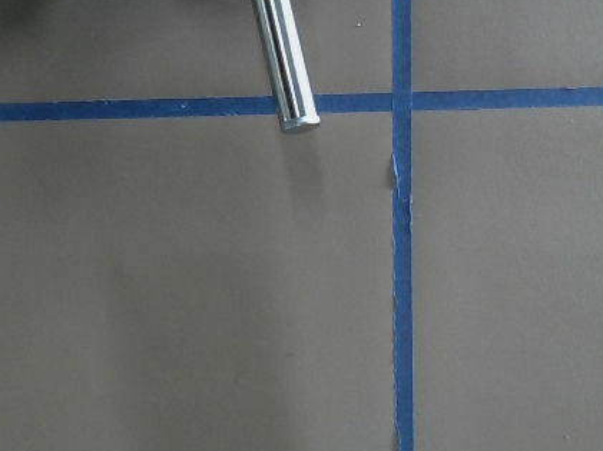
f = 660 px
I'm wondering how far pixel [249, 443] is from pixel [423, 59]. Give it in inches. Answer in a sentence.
I'd say 9.2 inches.

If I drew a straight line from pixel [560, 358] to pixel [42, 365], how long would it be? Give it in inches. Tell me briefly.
11.4 inches or so.

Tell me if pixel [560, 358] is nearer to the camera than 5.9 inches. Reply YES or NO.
NO

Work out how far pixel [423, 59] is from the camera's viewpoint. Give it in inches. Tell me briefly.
Approximately 13.8 inches.

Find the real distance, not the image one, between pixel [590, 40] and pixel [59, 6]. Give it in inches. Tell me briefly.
About 11.3 inches.

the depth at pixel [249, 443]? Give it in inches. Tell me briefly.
Estimated at 14.8 inches.

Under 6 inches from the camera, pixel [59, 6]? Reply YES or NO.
NO

